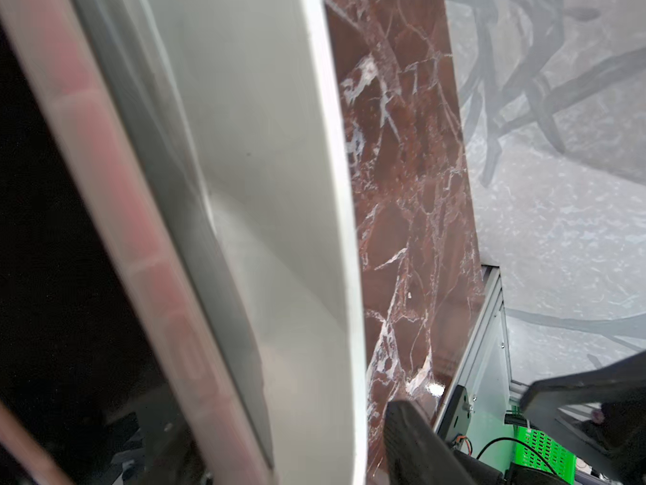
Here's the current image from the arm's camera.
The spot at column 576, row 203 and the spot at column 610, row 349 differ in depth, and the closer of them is the spot at column 576, row 203.
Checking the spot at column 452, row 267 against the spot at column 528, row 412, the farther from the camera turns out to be the spot at column 452, row 267.
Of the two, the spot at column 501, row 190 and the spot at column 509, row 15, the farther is the spot at column 501, row 190.
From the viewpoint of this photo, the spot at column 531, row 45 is 15.3 in away.
